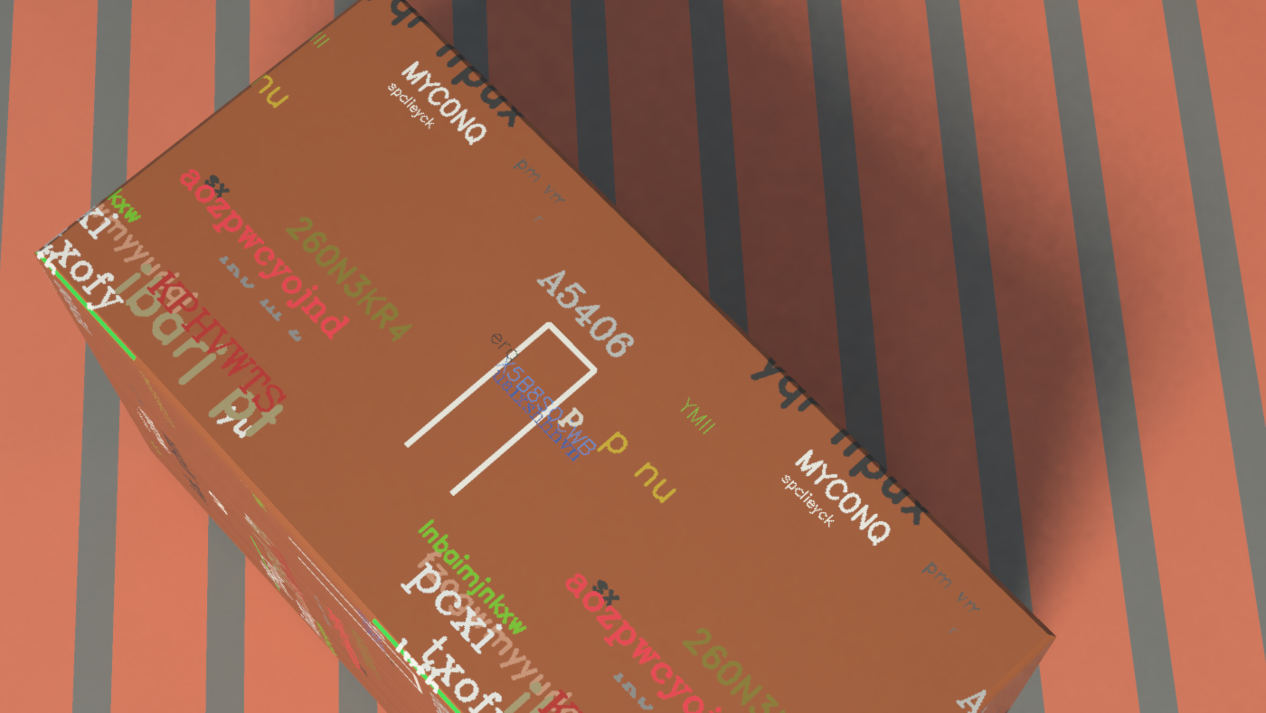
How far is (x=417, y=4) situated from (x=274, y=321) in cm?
11.6

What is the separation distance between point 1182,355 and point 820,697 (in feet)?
0.40

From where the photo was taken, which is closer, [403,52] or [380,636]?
[380,636]

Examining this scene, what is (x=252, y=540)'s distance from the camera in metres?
0.32

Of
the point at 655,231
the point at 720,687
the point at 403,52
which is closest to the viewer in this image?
the point at 720,687

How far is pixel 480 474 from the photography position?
0.898 feet

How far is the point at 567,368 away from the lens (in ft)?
0.91

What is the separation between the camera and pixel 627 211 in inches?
14.52

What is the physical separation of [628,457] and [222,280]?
54 millimetres

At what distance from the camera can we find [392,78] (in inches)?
11.54

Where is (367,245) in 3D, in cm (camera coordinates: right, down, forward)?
(-3.2, -1.4, 28.5)

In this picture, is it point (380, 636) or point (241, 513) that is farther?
point (241, 513)

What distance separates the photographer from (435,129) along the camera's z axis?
11.43 inches

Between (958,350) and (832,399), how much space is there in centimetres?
2.1

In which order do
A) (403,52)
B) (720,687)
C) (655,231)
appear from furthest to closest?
1. (655,231)
2. (403,52)
3. (720,687)

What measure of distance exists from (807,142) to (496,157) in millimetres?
96

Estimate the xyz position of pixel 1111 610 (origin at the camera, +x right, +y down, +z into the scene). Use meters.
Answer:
(0.071, 0.038, 0.345)

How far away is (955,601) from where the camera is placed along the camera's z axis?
268 mm

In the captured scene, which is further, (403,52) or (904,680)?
(403,52)

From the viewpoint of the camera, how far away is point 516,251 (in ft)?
0.93

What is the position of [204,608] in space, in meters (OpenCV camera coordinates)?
(-0.064, 0.037, 0.345)

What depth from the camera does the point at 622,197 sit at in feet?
1.21

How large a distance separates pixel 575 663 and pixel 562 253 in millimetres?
51
